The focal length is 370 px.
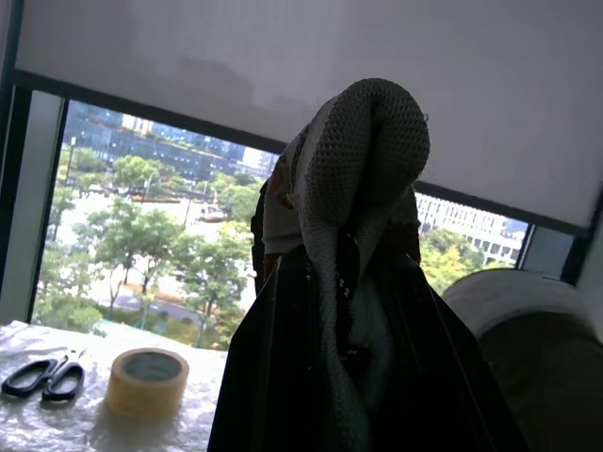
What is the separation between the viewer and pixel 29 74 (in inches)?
26.13

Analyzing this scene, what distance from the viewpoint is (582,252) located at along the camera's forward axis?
87.0 centimetres

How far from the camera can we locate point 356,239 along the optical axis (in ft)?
0.246

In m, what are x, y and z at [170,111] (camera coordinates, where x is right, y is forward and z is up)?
(-0.245, 0.689, 0.217)

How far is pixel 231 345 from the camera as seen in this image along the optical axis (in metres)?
0.064

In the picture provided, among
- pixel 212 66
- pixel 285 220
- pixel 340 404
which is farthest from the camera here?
pixel 212 66

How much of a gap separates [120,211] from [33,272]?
0.826ft

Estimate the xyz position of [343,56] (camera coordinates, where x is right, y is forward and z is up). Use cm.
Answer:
(7.8, 68.2, 31.8)

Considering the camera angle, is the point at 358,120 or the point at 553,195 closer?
the point at 358,120

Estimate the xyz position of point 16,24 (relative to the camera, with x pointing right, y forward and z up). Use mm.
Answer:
(-496, 640, 354)

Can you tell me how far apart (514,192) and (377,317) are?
0.837 metres

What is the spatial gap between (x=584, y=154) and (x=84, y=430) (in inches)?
39.26

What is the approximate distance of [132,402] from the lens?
45.2cm

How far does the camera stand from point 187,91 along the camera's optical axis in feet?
2.250

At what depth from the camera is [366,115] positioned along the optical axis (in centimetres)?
6.7

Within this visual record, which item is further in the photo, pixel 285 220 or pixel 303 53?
pixel 303 53

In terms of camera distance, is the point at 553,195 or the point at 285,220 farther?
the point at 553,195

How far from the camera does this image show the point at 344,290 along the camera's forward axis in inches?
2.79

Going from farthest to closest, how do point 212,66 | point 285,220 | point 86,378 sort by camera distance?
1. point 212,66
2. point 86,378
3. point 285,220

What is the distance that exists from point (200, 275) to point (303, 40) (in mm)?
587

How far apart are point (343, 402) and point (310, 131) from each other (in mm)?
53

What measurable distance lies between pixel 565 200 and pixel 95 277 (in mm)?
1103

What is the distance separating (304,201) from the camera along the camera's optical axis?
74 mm
